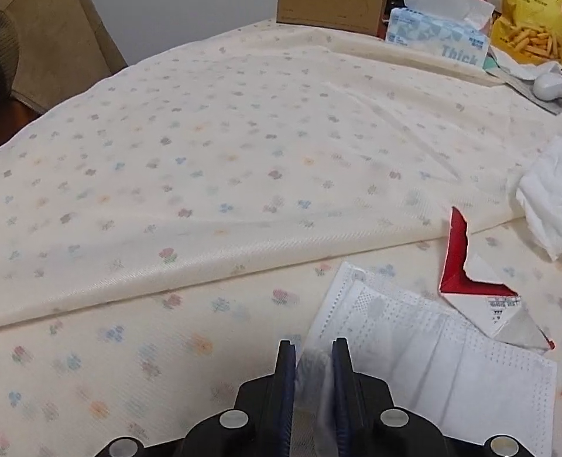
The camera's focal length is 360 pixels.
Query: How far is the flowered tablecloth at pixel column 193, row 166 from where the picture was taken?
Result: Approximately 21.5 cm.
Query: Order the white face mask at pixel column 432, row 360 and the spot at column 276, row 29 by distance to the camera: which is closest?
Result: The white face mask at pixel column 432, row 360 is closer to the camera.
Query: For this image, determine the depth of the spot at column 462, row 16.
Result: It's about 38.9 cm away.
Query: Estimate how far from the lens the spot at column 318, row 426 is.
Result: Roughly 11.1 cm from the viewpoint.
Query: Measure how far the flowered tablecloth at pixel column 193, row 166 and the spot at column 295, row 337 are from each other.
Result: They're about 12.7 cm apart.
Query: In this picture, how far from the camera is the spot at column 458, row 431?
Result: Maybe 10.2 cm.
